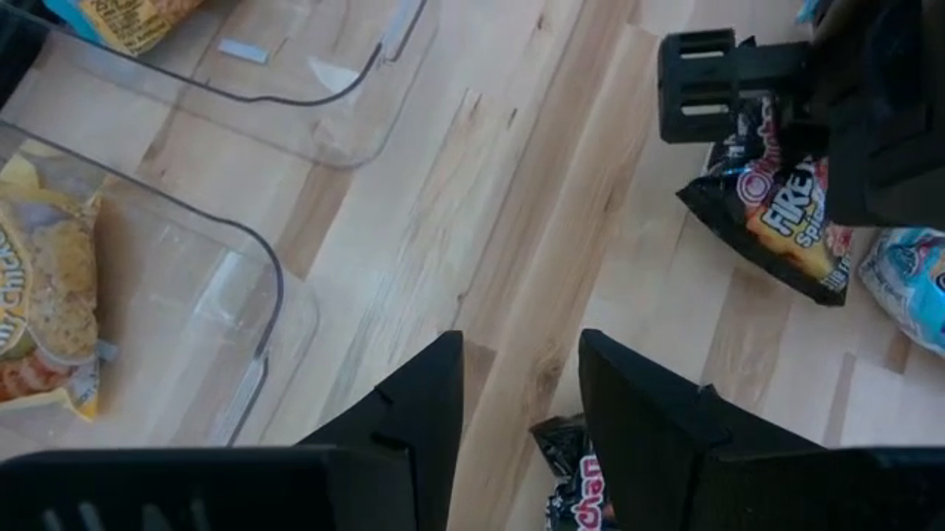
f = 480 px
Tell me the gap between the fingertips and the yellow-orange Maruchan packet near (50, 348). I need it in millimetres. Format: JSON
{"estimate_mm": 269}
